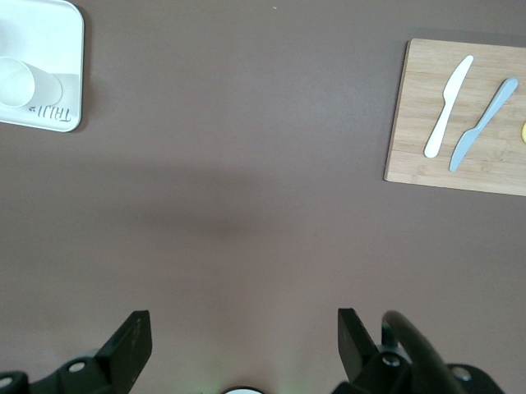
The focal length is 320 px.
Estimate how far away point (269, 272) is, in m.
0.63
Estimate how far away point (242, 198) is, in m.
0.60
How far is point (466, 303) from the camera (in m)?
0.62
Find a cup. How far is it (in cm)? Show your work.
Position in the image: (16, 82)
Edge pixels: (31, 65), (31, 104)
Span in pixels = 104 - 65 = 39 px
Real span: about 6.1 cm
Distance = focal length * real span / span in pixels = 320 * 6.1 / 39 = 50.1 cm
